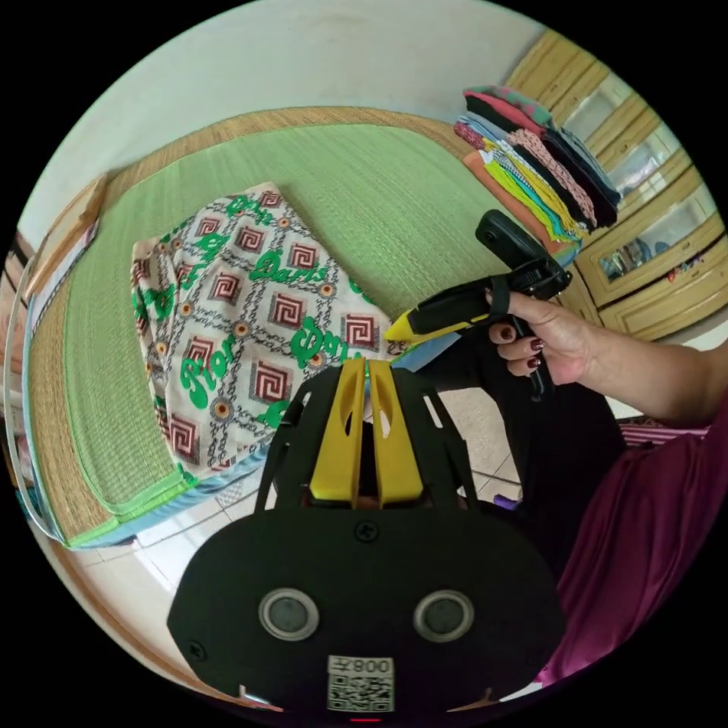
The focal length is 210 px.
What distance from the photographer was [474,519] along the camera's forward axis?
1.81 inches

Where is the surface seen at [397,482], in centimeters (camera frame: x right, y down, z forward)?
(1.1, 3.8, 6.3)

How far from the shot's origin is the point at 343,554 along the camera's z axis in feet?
0.133

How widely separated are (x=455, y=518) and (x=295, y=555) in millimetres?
44

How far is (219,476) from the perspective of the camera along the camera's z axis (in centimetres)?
22.9

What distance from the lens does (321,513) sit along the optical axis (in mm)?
50

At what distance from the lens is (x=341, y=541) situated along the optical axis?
0.143 feet

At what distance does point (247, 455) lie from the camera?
25.0 cm

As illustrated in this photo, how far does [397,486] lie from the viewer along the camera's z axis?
62mm

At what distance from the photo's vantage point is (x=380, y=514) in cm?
5.0

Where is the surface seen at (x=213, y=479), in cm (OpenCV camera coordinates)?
(-20.9, 15.7, 22.6)

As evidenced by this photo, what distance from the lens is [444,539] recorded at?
43mm

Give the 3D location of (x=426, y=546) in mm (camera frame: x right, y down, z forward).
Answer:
(16, 47, 42)
